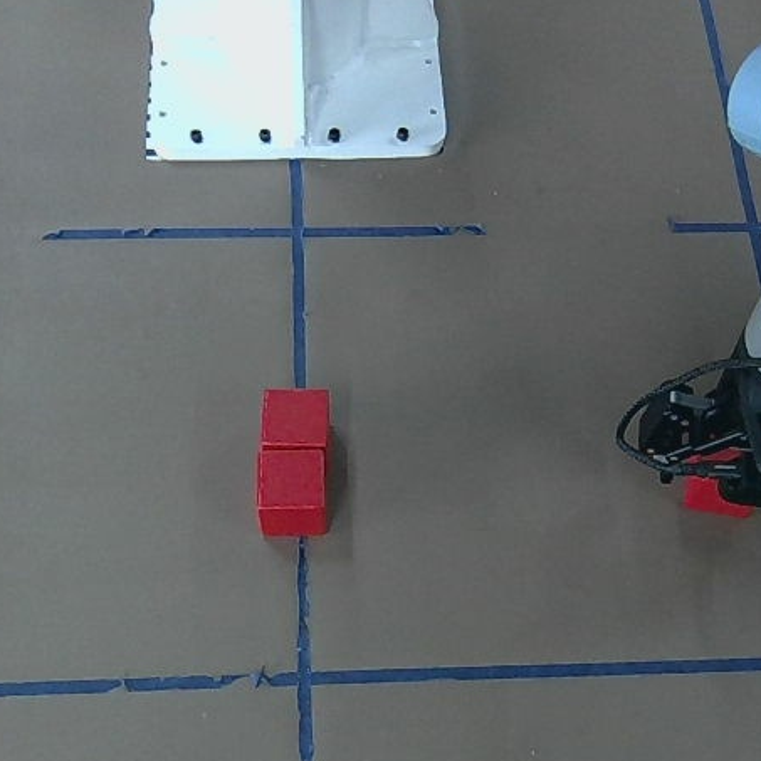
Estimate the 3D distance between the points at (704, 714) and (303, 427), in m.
0.360
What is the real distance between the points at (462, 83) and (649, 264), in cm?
25.0
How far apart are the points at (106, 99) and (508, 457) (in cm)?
50.2
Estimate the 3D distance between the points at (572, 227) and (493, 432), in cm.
22.1
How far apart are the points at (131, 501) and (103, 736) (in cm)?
18.3
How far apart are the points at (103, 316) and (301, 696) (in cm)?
36.8
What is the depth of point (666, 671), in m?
0.850
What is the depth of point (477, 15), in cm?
111.6
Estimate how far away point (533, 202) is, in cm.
102.4
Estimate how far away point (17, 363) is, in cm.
93.1
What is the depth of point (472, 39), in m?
1.096
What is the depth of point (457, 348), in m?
0.959
